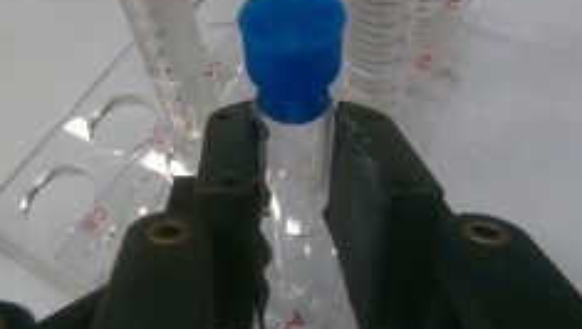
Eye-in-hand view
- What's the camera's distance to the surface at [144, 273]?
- about 6.2 centimeters
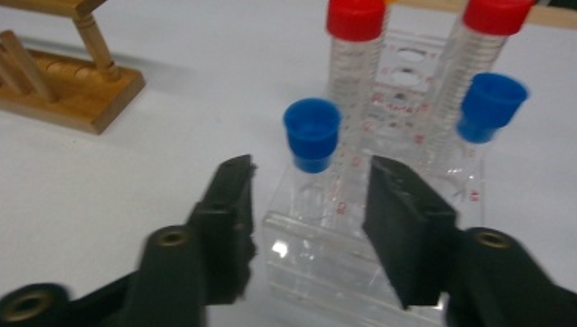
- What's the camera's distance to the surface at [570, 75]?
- about 30.3 centimeters
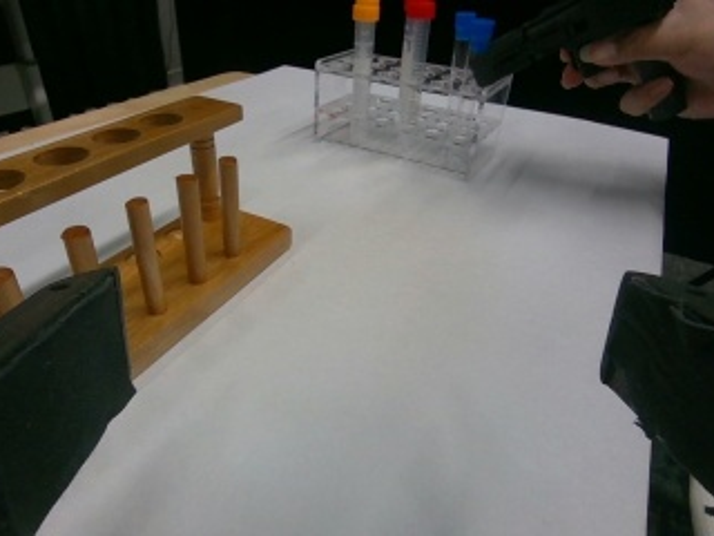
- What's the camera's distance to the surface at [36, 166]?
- about 18.7 centimeters
